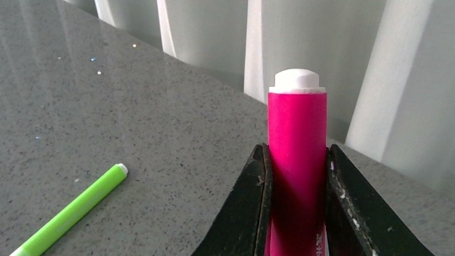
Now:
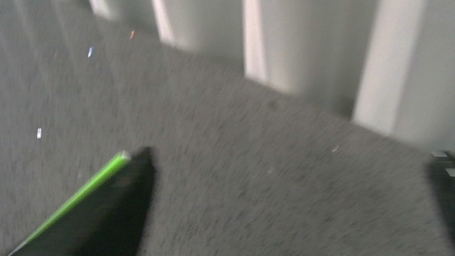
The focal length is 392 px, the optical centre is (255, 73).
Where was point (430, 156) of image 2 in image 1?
[419, 184]
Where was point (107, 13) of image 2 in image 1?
[112, 23]
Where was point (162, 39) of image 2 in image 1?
[165, 50]
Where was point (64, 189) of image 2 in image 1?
[60, 193]
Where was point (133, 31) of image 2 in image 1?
[137, 40]
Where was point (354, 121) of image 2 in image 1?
[348, 144]
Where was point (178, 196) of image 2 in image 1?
[172, 207]
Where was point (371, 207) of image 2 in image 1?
hidden
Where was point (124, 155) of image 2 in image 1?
[122, 162]
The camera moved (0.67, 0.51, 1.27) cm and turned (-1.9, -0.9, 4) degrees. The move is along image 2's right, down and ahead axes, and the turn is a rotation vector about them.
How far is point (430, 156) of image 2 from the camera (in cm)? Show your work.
Match in image 1: (419, 184)
Lens distortion: small
Corrected for the turn = (419, 184) rotated by (1.9, 0.9, -4) degrees = (432, 159)
Parallax in y = 159 - 156 = 3 px, too small to triangulate
Estimated depth ~ 36.4 cm
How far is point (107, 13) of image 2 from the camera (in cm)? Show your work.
Match in image 1: (112, 23)
Lens distortion: small
Corrected for the turn = (112, 23) rotated by (1.9, 0.9, -4) degrees = (115, 20)
Parallax in x = 115 - 107 = 8 px, too small to triangulate
Estimated depth ~ 62.2 cm
